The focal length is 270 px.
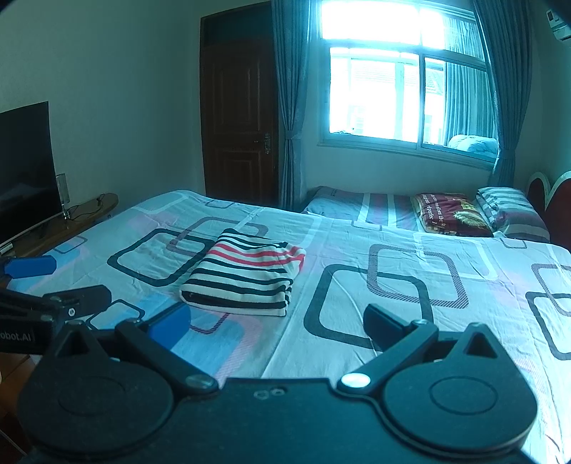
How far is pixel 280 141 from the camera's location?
2208 millimetres

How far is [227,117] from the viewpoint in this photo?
92.29 inches

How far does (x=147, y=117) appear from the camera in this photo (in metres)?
1.909

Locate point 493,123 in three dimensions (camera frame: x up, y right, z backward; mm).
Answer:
(1511, 2650, -2244)

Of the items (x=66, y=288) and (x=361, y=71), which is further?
(x=361, y=71)

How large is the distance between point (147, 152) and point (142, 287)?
1897 millimetres

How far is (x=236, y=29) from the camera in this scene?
1.926m

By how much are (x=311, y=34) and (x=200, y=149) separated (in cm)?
161.0

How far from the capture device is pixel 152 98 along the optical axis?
1884mm

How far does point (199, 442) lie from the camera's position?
4.0 centimetres

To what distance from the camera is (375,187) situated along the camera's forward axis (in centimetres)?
216.8

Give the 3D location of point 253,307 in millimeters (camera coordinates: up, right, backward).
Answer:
(-116, -50, -490)

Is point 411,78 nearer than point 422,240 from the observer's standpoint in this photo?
No

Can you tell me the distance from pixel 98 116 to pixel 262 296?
1.945 metres

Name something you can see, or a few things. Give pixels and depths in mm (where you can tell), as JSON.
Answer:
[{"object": "low wooden stand", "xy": [71, 221], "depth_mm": 1312}, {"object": "television", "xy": [25, 167]}]

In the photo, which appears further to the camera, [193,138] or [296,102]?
[193,138]

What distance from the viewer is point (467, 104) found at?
92.51 inches

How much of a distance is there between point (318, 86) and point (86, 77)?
1878mm
